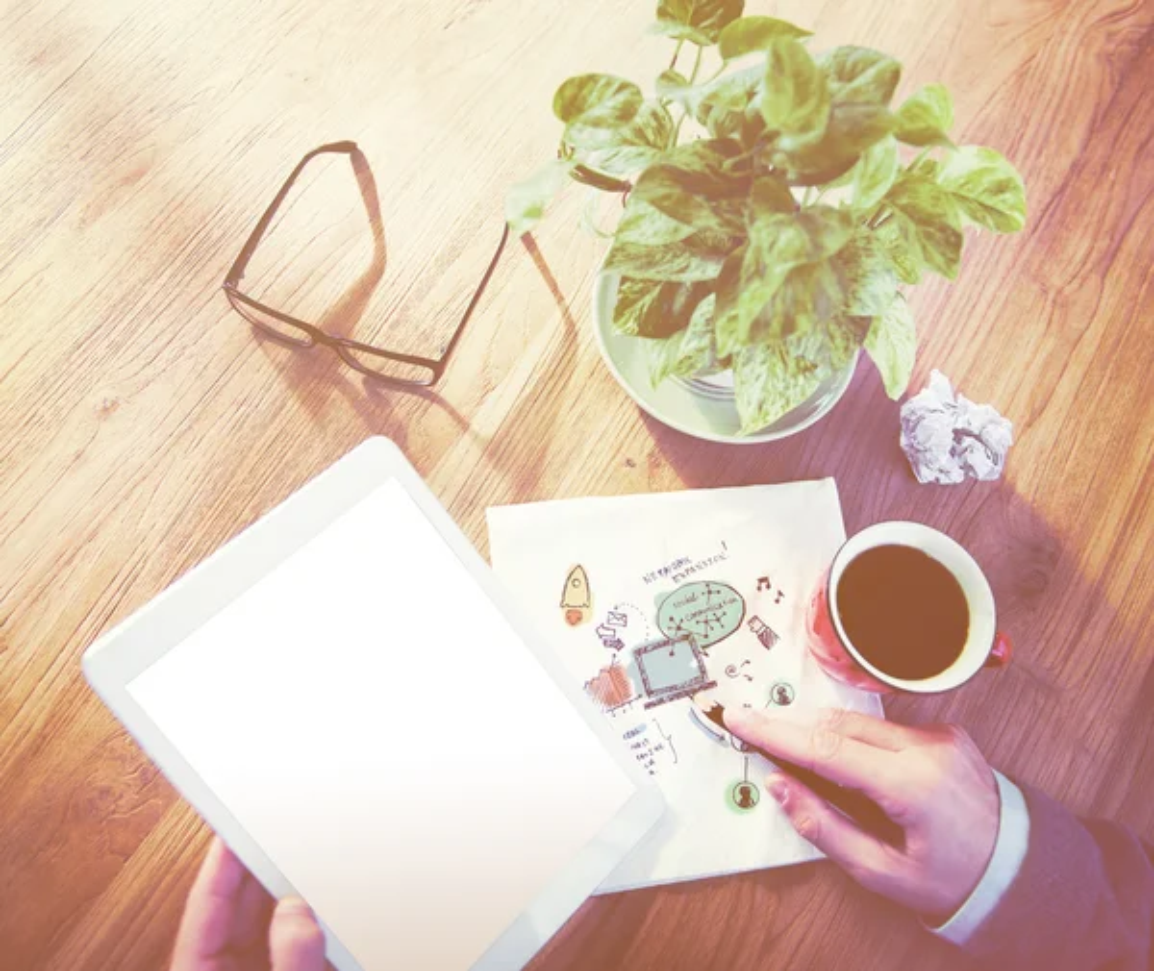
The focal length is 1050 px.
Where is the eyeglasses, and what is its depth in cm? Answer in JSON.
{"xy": [343, 345], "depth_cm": 56.0}
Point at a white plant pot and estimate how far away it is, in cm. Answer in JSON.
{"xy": [697, 391], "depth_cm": 52.9}
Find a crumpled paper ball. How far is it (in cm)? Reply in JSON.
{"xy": [953, 435], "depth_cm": 56.1}
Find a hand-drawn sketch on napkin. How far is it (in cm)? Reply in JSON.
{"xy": [689, 645], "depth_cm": 55.6}
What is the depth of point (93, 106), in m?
0.588
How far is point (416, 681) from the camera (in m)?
0.519
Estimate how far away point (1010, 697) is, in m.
0.565
